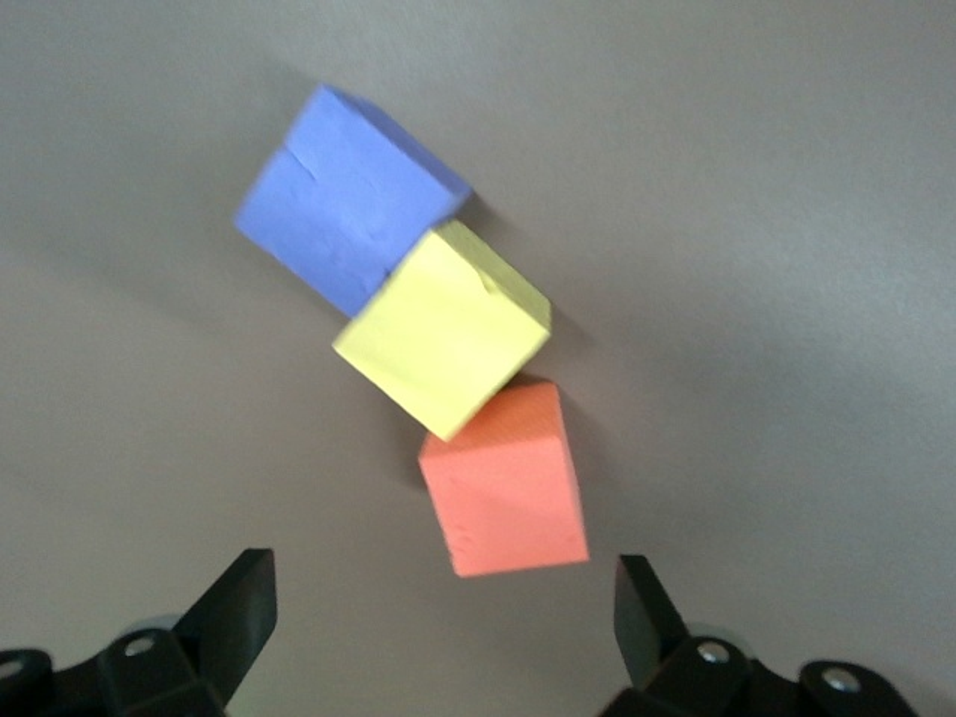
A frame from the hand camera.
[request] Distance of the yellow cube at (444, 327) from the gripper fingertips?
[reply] About 3.8 inches.
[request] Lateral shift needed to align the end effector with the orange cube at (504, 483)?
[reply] Right by 0.8 inches.
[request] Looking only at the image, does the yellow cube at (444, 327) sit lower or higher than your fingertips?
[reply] Higher.
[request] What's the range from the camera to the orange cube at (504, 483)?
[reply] About 9.5 inches.
